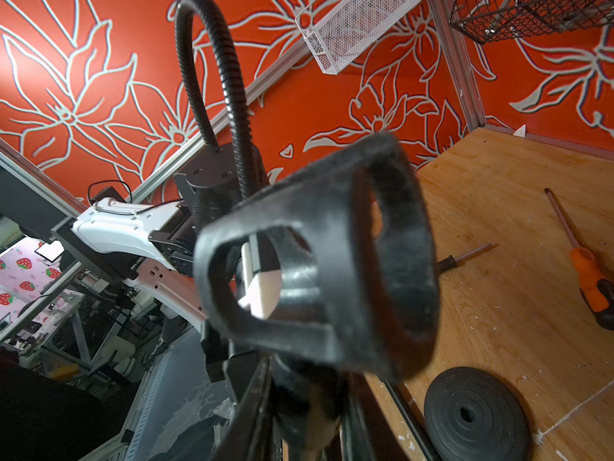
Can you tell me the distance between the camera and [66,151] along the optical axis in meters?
0.648

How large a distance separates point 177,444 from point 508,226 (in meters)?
0.824

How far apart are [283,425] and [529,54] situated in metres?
0.715

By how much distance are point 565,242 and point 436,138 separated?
0.459 meters

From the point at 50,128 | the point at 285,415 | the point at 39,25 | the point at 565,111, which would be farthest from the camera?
the point at 50,128

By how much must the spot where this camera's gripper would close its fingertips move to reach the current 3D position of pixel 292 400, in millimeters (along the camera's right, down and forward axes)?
(-5, -6, -26)

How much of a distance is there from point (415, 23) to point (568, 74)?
1.119 ft

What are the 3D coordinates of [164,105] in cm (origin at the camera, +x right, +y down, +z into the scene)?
(-34.6, -28.5, 62.6)

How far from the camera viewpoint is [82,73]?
57.8 centimetres

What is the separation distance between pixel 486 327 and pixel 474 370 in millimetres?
72

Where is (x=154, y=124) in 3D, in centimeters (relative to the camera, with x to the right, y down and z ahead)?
(-37.9, -24.7, 64.2)

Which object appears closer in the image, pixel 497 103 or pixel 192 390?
pixel 497 103

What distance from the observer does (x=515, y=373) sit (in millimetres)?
329

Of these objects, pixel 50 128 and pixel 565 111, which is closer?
pixel 565 111

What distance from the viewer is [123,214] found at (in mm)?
336

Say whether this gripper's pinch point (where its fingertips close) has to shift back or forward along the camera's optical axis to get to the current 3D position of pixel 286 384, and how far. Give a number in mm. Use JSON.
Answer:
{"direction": "back", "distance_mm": 26}

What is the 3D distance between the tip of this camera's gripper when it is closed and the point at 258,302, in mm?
31

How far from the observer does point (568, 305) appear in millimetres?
341

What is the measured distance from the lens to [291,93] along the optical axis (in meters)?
0.660

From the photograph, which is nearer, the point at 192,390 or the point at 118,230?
the point at 118,230

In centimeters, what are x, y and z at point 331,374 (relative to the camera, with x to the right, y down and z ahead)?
(0.7, 3.6, 6.9)

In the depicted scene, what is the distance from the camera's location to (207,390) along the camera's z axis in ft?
2.187

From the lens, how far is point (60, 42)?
550 millimetres

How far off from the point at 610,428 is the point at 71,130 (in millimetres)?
1038

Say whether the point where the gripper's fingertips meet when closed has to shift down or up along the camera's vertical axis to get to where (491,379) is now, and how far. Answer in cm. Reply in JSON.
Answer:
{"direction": "down", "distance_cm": 12.6}

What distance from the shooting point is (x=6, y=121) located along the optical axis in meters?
0.605

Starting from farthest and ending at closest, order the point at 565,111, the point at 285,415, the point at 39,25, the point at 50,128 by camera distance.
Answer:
the point at 50,128, the point at 39,25, the point at 565,111, the point at 285,415
